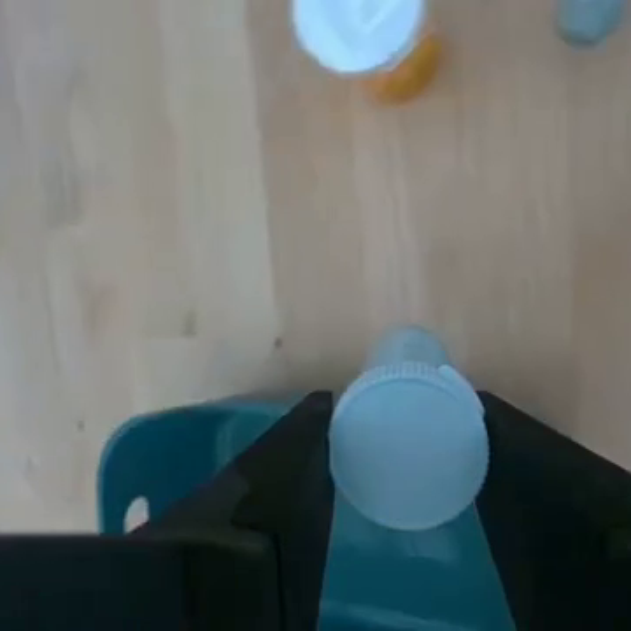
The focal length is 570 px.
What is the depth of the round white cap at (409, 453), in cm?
9.2
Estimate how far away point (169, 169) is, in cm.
29.0
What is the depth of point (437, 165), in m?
0.254
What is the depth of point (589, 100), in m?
0.234
